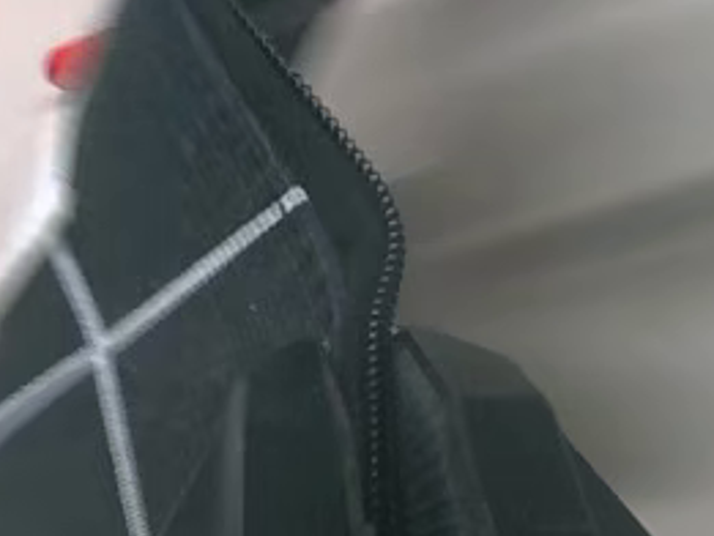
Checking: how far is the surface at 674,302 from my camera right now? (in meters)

0.194

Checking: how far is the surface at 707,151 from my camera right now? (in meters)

0.218

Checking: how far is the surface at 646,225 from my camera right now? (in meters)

0.210

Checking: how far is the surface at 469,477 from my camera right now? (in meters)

0.070

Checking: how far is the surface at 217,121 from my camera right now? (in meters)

0.133

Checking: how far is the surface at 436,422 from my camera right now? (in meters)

0.075

